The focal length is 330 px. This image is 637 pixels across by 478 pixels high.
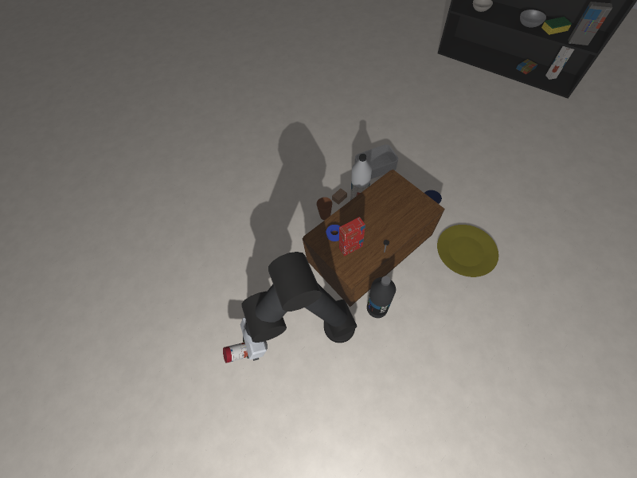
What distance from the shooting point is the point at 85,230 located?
5.431 ft

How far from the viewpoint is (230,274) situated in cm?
148.9

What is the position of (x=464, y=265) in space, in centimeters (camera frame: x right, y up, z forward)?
(64.1, -11.7, 143.6)

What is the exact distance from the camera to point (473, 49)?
2.152 m

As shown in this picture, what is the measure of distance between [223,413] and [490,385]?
3.259ft

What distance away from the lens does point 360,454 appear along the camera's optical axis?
113.0 cm

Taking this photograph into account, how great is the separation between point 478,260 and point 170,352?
1.364m

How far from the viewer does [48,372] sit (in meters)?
1.327

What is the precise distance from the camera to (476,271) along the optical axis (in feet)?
4.632

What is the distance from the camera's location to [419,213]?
4.376 feet

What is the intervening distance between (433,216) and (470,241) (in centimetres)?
30.0

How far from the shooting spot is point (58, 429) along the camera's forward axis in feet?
4.016

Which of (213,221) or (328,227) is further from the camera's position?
(213,221)

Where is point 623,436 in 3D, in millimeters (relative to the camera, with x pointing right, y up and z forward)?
(1032, -668, 1109)

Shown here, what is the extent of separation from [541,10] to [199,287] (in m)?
2.379

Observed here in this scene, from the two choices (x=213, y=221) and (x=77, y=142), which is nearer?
(x=213, y=221)
